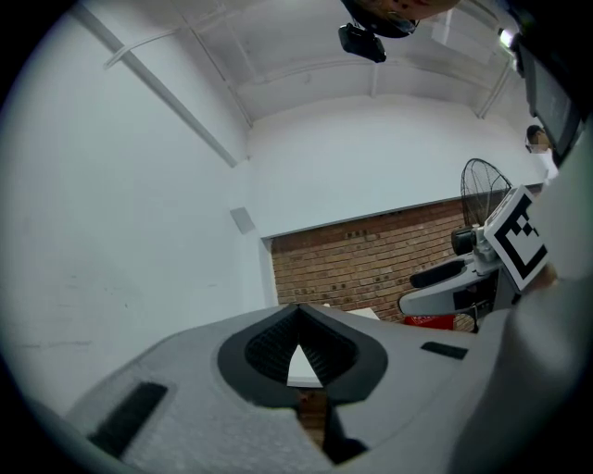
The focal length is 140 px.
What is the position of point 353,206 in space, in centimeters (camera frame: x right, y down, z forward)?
(46.0, -24.5, 107.0)

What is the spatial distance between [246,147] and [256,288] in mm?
1529

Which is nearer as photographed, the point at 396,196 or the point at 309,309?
the point at 309,309

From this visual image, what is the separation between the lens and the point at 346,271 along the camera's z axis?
112.5 cm

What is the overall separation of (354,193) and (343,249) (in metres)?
0.490

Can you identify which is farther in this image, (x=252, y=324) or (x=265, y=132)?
(x=265, y=132)

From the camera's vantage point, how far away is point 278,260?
1290 millimetres

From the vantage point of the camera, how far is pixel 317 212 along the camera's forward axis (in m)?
1.129

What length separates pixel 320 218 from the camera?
1.115m

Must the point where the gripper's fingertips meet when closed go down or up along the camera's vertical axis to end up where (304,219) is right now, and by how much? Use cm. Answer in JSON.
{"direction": "up", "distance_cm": 19.6}

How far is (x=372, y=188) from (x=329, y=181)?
378mm

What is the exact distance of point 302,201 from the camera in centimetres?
117.6

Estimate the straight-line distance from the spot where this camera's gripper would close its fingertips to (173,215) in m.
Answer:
0.819

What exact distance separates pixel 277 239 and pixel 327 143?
1.092 meters

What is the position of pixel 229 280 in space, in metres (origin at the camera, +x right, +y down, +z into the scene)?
(-0.477, 0.312, 0.911)

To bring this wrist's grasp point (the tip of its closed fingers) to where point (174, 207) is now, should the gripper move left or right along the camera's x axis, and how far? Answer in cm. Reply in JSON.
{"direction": "left", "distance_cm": 65.5}

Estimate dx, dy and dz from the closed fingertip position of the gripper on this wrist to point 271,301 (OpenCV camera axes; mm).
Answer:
(-221, 504, 1024)

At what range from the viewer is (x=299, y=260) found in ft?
4.072

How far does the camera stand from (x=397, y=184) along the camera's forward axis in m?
1.016

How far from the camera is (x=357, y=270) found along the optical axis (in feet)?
3.622

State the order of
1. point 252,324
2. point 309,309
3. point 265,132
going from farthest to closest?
point 265,132 → point 309,309 → point 252,324

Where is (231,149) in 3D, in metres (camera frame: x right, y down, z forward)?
(-0.608, -0.818, 1.104)

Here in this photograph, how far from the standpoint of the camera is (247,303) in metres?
1.042

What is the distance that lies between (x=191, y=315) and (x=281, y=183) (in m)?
1.208

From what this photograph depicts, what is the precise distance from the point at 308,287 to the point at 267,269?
1.280ft

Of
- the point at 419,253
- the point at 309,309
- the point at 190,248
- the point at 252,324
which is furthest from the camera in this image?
the point at 419,253

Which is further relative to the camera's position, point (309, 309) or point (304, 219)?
point (304, 219)
